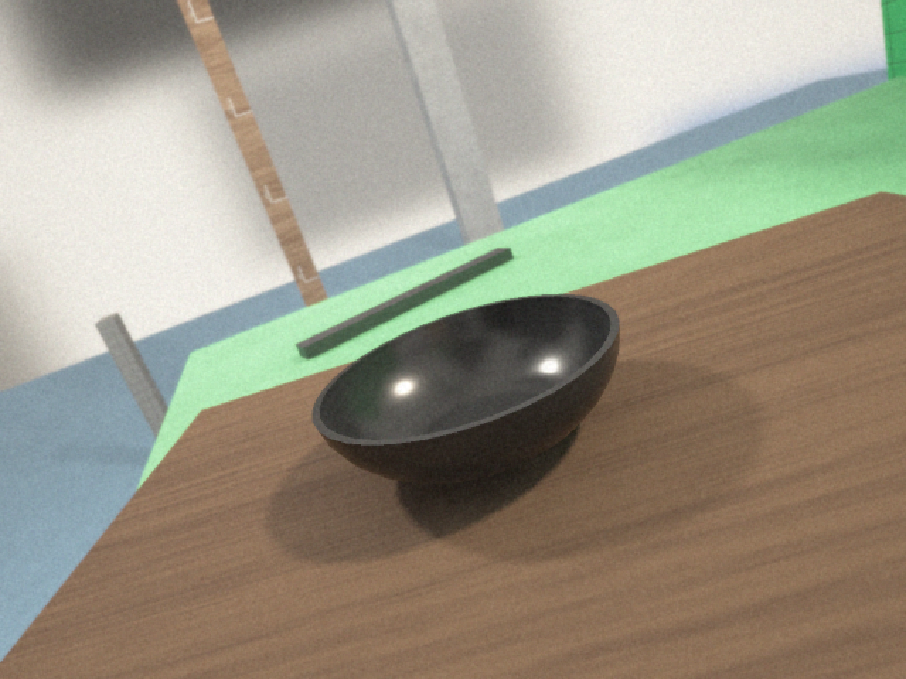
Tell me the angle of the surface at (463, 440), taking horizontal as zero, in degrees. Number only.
78
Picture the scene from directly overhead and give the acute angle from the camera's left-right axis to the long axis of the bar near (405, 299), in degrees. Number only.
33
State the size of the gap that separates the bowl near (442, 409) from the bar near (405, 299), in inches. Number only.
6
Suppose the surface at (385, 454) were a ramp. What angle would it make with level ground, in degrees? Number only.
78
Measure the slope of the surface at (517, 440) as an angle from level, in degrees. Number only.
64
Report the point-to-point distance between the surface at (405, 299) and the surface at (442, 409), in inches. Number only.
8
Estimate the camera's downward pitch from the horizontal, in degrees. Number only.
18
